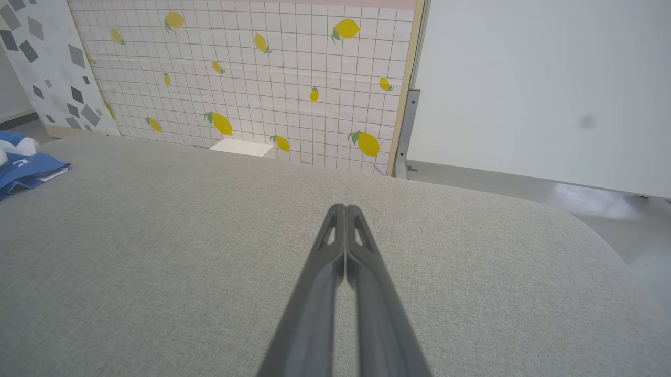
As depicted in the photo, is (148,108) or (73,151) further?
(148,108)

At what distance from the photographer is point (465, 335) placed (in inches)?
8.67

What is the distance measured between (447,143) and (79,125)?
1.737 metres

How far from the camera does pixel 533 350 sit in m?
0.213

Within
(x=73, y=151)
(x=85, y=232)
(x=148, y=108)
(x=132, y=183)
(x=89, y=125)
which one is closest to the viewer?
(x=85, y=232)

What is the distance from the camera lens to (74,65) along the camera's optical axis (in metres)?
1.044

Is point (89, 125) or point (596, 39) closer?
point (596, 39)

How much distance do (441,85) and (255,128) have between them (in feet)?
2.329

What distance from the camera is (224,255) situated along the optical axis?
0.279 meters

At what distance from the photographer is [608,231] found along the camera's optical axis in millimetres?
991

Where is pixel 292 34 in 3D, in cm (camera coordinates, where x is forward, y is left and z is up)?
(79.9, 13.2, 47.5)

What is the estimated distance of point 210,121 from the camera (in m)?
1.039

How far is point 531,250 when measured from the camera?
0.314 m

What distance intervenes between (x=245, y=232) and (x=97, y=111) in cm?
136.9

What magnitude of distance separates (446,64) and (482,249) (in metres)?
0.792

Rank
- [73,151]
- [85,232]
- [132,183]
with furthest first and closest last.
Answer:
[73,151] > [132,183] > [85,232]

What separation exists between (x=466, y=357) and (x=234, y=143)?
1023 mm

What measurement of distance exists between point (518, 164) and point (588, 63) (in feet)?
1.281

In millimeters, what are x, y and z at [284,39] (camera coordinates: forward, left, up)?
(813, 159, 467)

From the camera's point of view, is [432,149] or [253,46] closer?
[253,46]

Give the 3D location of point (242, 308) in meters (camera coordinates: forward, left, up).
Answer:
(0.233, 0.083, -0.110)

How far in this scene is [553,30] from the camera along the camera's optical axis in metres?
0.771

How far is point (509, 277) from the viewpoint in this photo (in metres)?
0.276
